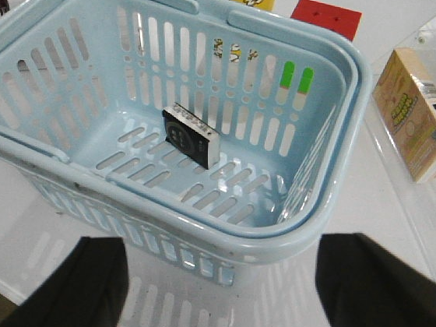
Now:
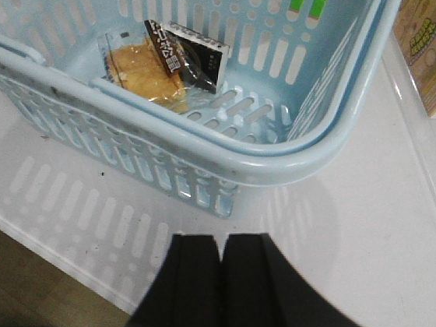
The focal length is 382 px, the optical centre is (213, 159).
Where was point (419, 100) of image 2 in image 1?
[404, 167]
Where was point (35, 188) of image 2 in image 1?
[50, 262]
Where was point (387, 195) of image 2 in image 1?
hidden
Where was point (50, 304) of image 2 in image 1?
out of view
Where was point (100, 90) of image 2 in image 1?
[115, 183]
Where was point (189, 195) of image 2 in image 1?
[193, 265]
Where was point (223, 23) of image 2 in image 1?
[220, 106]
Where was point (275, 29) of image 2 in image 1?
[266, 111]
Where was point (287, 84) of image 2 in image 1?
[281, 156]
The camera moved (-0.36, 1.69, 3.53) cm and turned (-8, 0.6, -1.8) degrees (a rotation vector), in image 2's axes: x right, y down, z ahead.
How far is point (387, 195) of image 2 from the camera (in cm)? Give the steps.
In image 1: hidden, so can't triangulate
Depth ≈ 39.8 cm
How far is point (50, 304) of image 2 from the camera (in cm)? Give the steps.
In image 1: out of view, so can't triangulate
Depth ≈ 105.7 cm
